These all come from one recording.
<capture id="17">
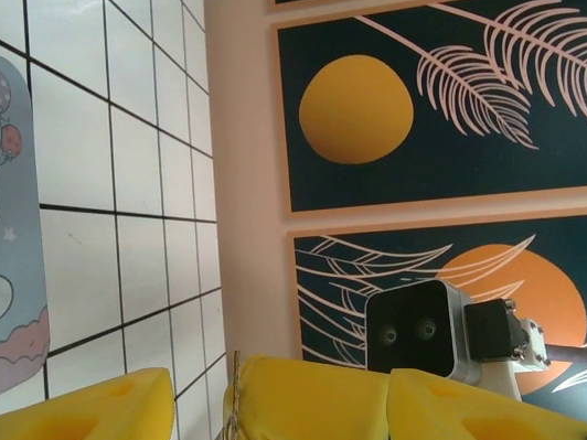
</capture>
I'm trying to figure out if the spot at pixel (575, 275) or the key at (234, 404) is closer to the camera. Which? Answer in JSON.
{"estimate": "key at (234, 404)"}

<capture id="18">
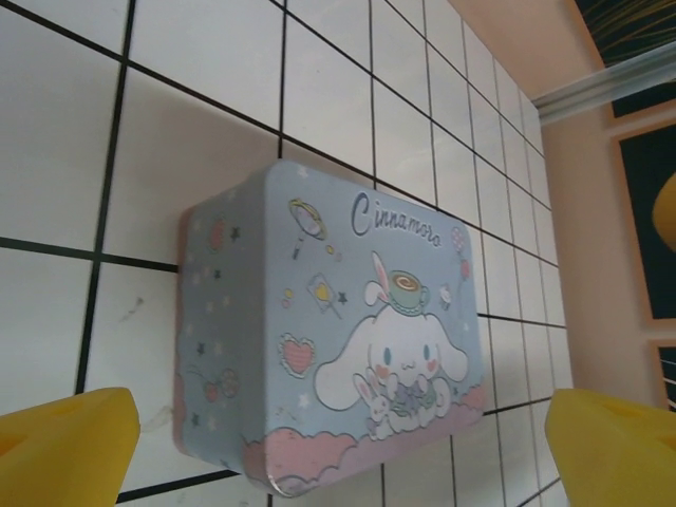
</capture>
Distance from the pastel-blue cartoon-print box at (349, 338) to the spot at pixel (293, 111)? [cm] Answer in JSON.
{"estimate_cm": 17.6}

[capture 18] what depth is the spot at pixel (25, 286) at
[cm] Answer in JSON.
{"estimate_cm": 16.1}

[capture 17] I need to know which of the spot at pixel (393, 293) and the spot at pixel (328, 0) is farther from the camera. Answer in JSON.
{"estimate": "spot at pixel (328, 0)"}

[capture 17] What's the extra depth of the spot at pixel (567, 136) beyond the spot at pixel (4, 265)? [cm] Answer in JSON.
{"estimate_cm": 50.0}

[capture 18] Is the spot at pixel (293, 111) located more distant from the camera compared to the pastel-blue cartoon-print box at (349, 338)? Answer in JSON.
{"estimate": true}

